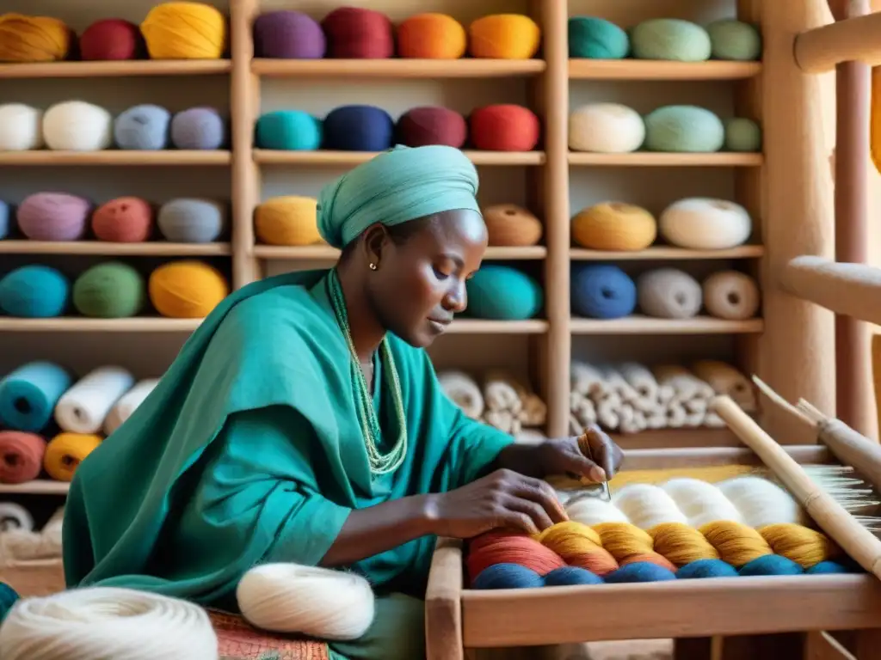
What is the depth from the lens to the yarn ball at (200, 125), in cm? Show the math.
Opposite edges: (170, 129), (225, 129)
Real size across the line of sight ≈ 17.5 cm
Apparent size = 225 - 170 = 55 px
Focal length ≈ 1040 px
Distance from the camera = focal length · real size / apparent size = 1040 · 17.5 / 55 = 330.9 cm
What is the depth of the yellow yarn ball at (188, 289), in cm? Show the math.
Opposite edges: (148, 289), (228, 289)
Real size across the line of sight ≈ 25.4 cm
Apparent size = 228 - 148 = 80 px
Distance from the camera = focal length · real size / apparent size = 1040 · 25.4 / 80 = 330.2 cm
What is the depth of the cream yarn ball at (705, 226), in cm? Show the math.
Opposite edges: (658, 224), (752, 225)
Real size across the line of sight ≈ 30.3 cm
Apparent size = √((752 - 658)² + (225 - 224)²) = 94 px
Distance from the camera = focal length · real size / apparent size = 1040 · 30.3 / 94 = 335.2 cm
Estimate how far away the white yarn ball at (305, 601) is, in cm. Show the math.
Opposite edges: (236, 590), (374, 612)
Real size across the line of sight ≈ 18.2 cm
Apparent size = √((374 - 236)² + (612 - 590)²) = 140 px
Distance from the camera = focal length · real size / apparent size = 1040 · 18.2 / 140 = 135.2 cm
